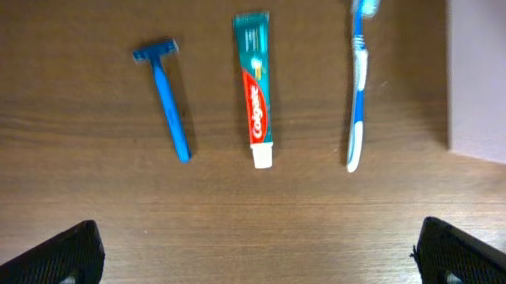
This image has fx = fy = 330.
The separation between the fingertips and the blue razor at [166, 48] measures 10.1 inches.
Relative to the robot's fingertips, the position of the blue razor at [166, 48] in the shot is higher.
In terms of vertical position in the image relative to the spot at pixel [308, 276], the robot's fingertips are further up.
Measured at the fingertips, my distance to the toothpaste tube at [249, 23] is 9.9 inches.
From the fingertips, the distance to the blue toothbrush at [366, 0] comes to 11.1 inches.
